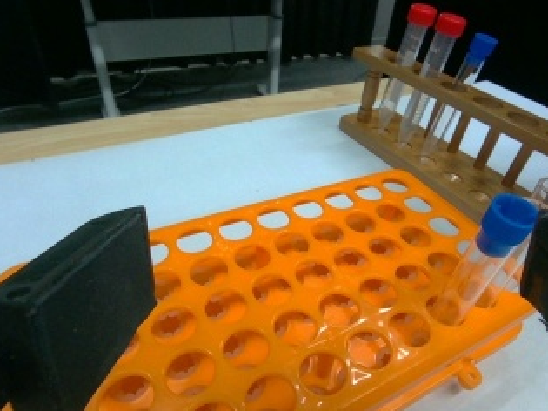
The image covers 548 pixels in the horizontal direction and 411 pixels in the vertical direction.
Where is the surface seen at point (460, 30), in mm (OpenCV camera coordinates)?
(141, -133, 276)

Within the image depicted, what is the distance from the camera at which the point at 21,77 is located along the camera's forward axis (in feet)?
4.74

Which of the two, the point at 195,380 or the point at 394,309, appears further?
the point at 394,309

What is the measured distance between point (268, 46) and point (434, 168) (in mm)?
1596

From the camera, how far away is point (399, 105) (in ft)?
1.52

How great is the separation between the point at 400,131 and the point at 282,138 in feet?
0.38

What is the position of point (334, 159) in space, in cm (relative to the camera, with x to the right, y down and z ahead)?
(5.8, -4.4, 35.5)

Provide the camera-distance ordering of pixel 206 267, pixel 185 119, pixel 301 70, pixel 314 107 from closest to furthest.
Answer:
pixel 206 267, pixel 185 119, pixel 314 107, pixel 301 70

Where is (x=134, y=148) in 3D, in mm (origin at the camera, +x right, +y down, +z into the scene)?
(-124, -51, 348)

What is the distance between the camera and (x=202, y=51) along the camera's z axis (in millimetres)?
1661

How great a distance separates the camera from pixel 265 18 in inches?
66.42

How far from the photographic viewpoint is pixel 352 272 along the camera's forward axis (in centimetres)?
18.9

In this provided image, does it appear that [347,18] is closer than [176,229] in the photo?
No

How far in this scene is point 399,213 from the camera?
0.23 m

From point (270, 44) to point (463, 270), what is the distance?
68.94 inches

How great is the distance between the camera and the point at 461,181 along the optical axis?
314 mm

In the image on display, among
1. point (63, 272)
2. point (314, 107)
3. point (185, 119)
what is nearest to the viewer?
point (63, 272)

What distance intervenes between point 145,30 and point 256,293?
1.59m

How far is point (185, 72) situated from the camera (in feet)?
6.78

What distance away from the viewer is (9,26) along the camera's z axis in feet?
4.34

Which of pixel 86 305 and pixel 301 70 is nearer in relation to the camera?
pixel 86 305

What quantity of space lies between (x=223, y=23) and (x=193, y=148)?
4.809 feet

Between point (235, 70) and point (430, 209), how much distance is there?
6.876ft
